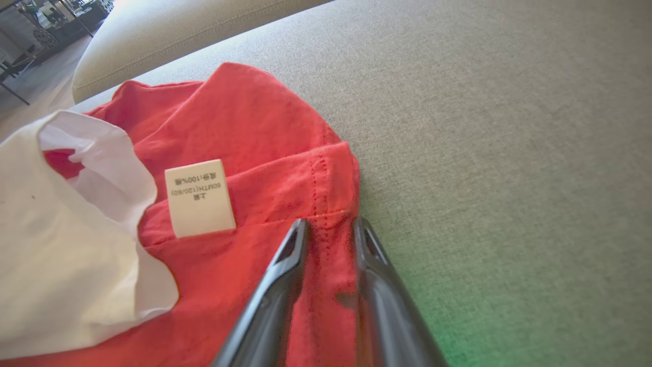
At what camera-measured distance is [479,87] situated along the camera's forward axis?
144 millimetres

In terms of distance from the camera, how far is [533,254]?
9.6 cm

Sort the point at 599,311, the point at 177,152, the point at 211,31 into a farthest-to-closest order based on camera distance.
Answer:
the point at 211,31
the point at 177,152
the point at 599,311

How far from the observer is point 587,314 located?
8.4 centimetres

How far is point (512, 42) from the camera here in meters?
0.161

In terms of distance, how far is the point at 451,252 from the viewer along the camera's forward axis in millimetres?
103

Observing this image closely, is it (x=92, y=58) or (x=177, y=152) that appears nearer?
(x=177, y=152)

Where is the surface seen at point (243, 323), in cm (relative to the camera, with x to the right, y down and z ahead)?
(-2.0, 2.9, 6.0)

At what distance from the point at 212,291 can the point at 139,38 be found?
56.5 cm

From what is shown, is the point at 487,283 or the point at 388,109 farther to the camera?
the point at 388,109

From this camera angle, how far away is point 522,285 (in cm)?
9.2

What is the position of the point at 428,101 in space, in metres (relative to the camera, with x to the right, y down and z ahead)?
(0.059, -0.060, 0.146)

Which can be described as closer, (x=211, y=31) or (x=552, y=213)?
(x=552, y=213)

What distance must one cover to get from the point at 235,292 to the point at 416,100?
5.52 inches

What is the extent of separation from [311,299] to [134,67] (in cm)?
56.2

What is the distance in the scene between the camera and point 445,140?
0.425 ft

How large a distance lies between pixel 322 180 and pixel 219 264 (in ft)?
0.180

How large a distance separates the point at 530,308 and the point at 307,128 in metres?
0.118

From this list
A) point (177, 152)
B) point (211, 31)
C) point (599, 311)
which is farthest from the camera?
point (211, 31)

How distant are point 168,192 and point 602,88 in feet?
0.744

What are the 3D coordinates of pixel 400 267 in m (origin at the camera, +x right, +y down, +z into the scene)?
(0.030, 0.027, 0.104)

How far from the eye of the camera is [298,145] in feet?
0.403

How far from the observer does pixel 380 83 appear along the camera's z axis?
0.163 metres
